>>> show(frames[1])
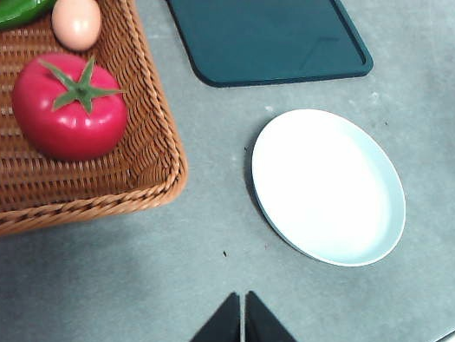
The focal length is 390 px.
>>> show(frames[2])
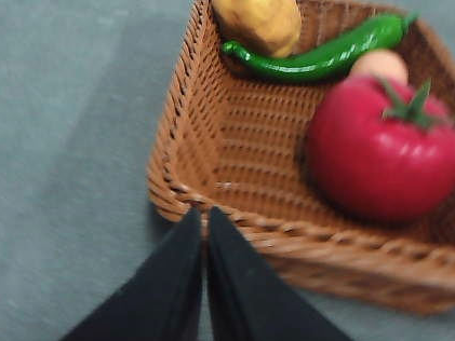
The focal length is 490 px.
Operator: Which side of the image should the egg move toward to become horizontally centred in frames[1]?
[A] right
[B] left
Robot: [A] right
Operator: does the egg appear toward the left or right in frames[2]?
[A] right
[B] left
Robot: [A] right
